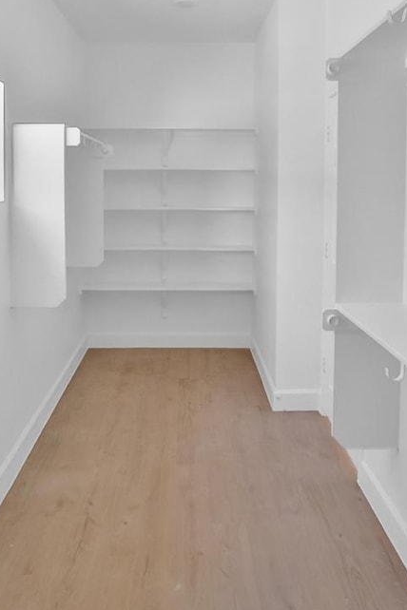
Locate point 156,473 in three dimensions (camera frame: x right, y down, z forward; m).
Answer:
(-0.23, 0.83, 3.57)

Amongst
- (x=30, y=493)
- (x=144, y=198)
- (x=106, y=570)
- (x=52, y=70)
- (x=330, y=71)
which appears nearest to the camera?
(x=330, y=71)

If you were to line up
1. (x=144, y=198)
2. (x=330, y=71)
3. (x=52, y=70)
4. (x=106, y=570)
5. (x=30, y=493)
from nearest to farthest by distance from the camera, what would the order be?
(x=330, y=71)
(x=106, y=570)
(x=30, y=493)
(x=52, y=70)
(x=144, y=198)

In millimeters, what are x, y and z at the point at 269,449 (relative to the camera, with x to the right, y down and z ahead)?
(352, 774, 3917)

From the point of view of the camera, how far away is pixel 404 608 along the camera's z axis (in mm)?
2431

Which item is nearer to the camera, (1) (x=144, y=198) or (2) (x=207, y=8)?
(2) (x=207, y=8)

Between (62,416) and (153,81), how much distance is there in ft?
9.82

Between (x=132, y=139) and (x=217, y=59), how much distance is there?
3.12 feet

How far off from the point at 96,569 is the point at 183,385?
2564mm

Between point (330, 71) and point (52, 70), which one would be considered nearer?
point (330, 71)

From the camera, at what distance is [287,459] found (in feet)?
12.4

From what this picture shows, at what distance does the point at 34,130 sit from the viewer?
3.49 m

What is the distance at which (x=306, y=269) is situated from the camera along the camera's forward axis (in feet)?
15.0

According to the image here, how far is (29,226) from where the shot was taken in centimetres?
351

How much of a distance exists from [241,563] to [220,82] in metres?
4.29

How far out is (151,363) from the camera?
19.0 feet

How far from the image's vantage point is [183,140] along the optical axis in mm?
6061

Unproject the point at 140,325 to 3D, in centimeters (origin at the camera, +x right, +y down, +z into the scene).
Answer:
(-55, 18, 632)

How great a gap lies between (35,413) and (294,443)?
144cm

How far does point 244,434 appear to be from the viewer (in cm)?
415

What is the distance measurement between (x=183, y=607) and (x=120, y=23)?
4064 millimetres

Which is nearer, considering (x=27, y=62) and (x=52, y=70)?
(x=27, y=62)

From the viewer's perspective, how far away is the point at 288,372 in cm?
463
